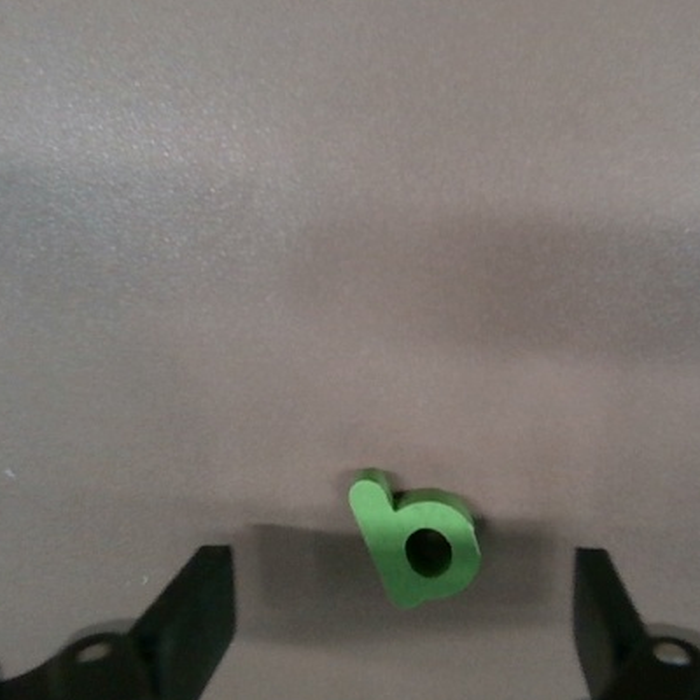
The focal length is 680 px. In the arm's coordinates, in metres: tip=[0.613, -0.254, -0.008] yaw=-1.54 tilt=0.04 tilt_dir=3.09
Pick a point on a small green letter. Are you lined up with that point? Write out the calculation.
Small green letter: pixel (415, 541)
Spot straight below the gripper: (402, 594)
Gap right in the picture ≈ 0.003 m
Gap up in the picture ≈ 0.015 m
Picture right, in the arm's axes = (cos(yaw), sin(yaw)) = (cos(-1.54), sin(-1.54)) = (0.031, -1.000)
Picture up, in the arm's axes = (-sin(yaw), cos(yaw)) = (1.000, 0.031)
Move = gap right · picture right + gap up · picture up = 0.003 · (0.031, -1.000) + 0.015 · (1.000, 0.031) = (0.015, -0.003) m
Goal = tip + move = (0.613, -0.254) + (0.015, -0.003) = (0.628, -0.257) m
Length of the move = √(0.015² + (-0.003)²) = 0.015 m
Lined up (within 0.02 m)? 0.015 < 0.02, so yes
